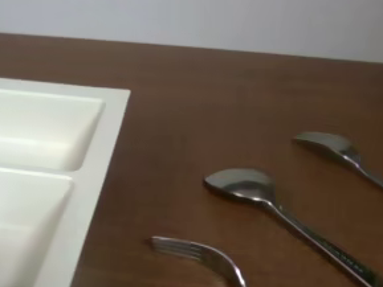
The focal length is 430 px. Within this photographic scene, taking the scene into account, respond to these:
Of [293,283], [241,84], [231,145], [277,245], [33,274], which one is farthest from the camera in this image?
[241,84]

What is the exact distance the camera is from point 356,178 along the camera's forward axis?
1.315 ft

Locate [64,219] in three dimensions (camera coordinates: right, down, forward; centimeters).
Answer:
(-7.7, 4.6, 25.2)

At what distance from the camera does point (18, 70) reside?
1.656 feet

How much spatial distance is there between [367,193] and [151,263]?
0.664 ft

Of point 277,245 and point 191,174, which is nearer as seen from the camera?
point 277,245

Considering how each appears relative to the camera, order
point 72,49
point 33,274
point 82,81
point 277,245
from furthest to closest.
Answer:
point 72,49 > point 82,81 > point 277,245 > point 33,274

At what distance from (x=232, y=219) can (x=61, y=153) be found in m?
0.163

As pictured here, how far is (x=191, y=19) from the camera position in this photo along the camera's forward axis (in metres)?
0.587

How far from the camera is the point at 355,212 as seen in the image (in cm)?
36.1

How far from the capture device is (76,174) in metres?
0.286

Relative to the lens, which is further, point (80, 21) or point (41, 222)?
point (80, 21)

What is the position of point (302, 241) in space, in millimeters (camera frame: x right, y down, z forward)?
(83, 74, 328)

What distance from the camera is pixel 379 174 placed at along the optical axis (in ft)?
1.334

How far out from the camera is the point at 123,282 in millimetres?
278

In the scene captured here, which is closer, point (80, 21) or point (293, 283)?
point (293, 283)

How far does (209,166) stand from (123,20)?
28.9 centimetres

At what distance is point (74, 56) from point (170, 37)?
0.133 meters

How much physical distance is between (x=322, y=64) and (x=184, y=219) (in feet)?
1.178

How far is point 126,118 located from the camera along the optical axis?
1.454 feet

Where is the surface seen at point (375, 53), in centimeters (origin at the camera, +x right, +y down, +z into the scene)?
(24.4, -11.9, 61.5)

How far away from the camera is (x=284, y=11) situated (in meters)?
0.583

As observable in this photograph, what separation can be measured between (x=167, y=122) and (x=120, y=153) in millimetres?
74
